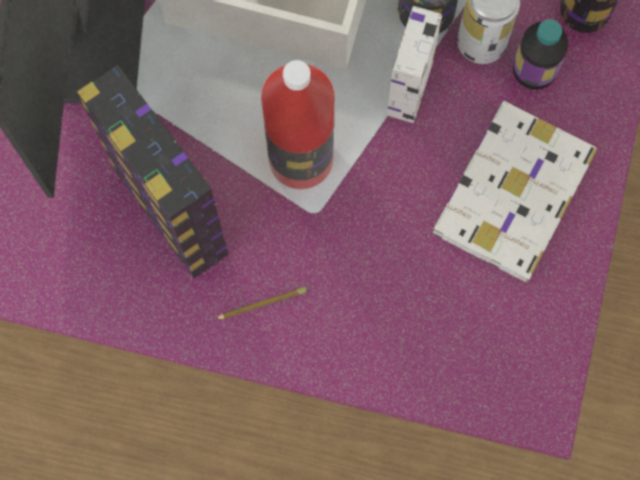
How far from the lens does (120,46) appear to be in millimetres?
1909

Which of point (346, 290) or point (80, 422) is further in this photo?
point (80, 422)

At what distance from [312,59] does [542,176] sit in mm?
352

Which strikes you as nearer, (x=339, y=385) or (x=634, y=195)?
(x=339, y=385)

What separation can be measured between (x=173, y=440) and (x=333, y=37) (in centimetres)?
94.4

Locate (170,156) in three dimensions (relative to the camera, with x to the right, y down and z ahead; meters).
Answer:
(-0.168, -0.094, 1.563)

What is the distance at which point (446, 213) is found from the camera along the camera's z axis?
183.9 centimetres

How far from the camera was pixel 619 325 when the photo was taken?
2.52 metres

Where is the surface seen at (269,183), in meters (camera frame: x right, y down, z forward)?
(-0.068, -0.076, 1.868)

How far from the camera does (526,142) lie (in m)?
1.86

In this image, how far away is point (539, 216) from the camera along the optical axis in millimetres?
1837

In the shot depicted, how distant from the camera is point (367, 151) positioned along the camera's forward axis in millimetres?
1882

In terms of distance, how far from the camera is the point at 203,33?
192.4 cm

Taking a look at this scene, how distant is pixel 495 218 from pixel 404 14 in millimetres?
306

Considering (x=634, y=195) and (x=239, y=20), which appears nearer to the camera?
(x=239, y=20)

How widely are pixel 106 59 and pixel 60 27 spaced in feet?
0.47

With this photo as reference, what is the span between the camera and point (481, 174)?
6.077 feet

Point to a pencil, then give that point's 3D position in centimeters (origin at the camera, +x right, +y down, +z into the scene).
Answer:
(263,303), at (-7.4, 8.3, 182.1)
